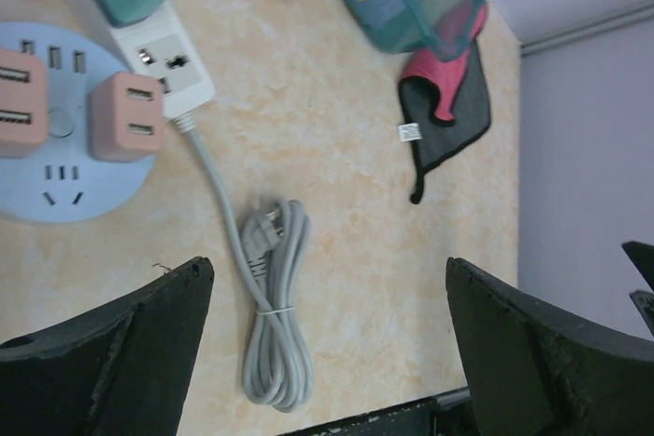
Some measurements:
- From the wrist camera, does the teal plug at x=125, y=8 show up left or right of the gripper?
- Left
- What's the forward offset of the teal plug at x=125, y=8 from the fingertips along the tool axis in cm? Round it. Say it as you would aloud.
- Fifteen centimetres
